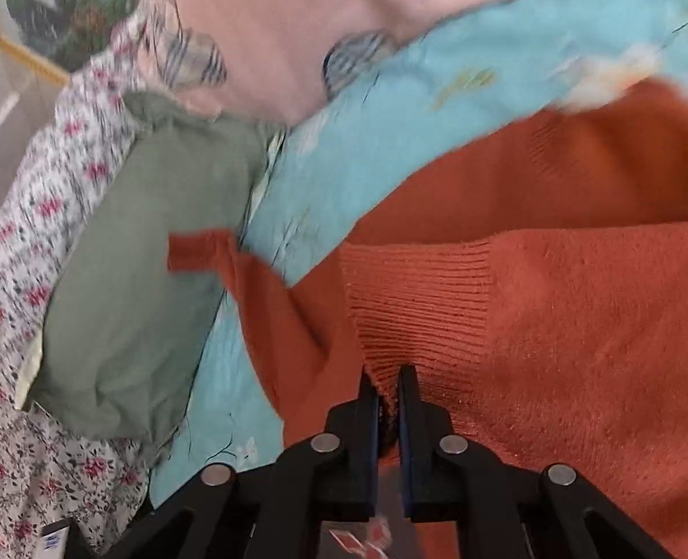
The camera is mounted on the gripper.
As seen in the photo, which lies farther from the camera: pixel (387,66) or the green pillow @ (147,274)?
the green pillow @ (147,274)

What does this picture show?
A black robotic gripper is holding the ribbed edge of a rust-orange knitted garment spread over light blue fabric, with a green pillow and floral fabric beside it.

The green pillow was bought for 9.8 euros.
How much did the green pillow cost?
The green pillow cost 9.8 euros.

What's the distance from my viewpoint to pixel (365,163)?
roughly 33.9cm

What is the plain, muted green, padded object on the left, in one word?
Pillow

